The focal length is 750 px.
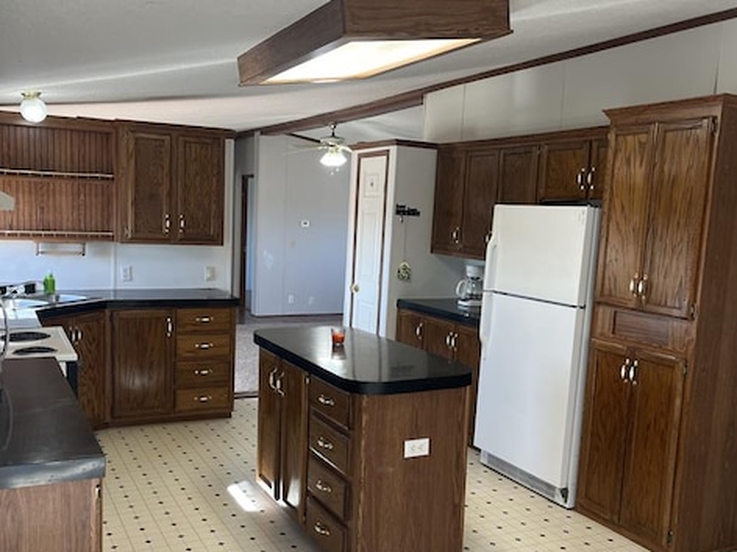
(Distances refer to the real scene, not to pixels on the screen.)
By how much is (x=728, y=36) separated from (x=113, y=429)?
172 inches

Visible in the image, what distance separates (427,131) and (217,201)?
1885 mm

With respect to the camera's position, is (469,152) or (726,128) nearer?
(726,128)

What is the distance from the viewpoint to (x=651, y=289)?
3562mm

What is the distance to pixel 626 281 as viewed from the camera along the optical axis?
3.70 metres

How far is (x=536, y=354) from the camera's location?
4162 millimetres

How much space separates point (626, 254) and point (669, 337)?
0.46 metres

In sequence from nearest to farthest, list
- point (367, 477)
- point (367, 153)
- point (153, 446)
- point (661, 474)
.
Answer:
1. point (367, 477)
2. point (661, 474)
3. point (153, 446)
4. point (367, 153)

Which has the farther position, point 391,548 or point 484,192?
point 484,192

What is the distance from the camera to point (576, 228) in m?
3.91

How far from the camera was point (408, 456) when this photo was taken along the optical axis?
3000mm

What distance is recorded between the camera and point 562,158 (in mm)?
4681

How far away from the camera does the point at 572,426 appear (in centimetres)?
401

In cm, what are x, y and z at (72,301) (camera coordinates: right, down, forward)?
(-188, 16, 477)

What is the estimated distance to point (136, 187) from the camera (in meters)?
5.34

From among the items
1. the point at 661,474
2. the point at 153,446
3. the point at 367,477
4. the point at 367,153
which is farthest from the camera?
the point at 367,153

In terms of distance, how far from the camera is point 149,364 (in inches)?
202

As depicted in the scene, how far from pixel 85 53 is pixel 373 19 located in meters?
1.61

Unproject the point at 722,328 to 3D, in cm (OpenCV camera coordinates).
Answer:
(160, 24, 343)

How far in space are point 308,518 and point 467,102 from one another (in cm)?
365

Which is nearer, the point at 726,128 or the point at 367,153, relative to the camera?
the point at 726,128

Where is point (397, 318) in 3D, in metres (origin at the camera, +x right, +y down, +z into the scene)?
(0.22, 0.33, 5.70)

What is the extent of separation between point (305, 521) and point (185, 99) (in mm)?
3581
